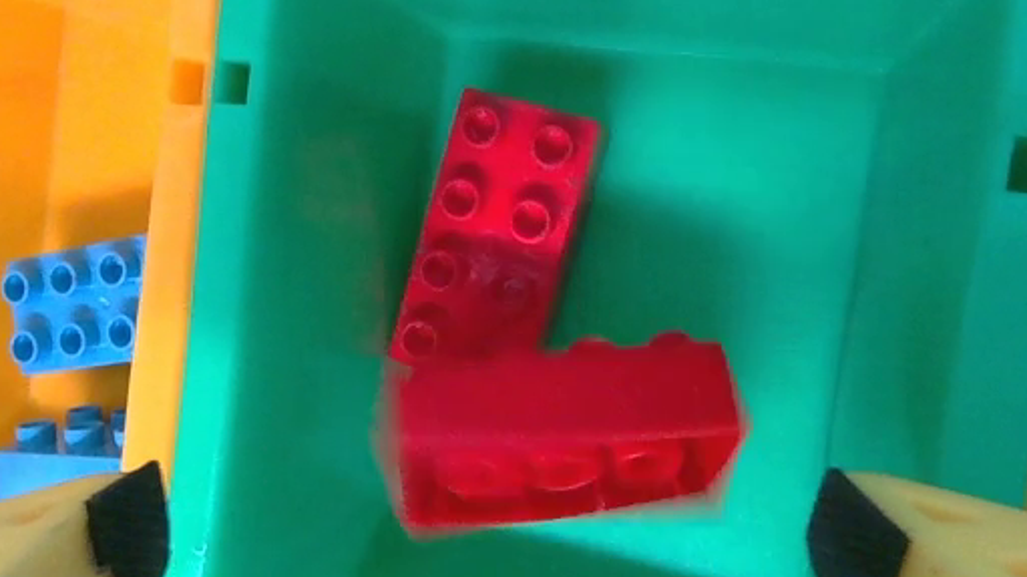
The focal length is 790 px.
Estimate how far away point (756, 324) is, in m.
0.17
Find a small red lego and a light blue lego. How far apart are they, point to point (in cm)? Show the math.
Small red lego: at (509, 196), depth ~ 17.0 cm
Light blue lego: at (75, 296), depth ~ 20.6 cm
Offset across the image ~ 11.5 cm
Depth offset = 20.6 - 17.0 = 3.6 cm
Distance = sqrt(offset across the image**2 + depth offset**2) = sqrt(11.5**2 + 3.6**2) = 12.1 cm
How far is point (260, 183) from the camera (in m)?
0.13
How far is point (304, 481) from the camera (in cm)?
15.3
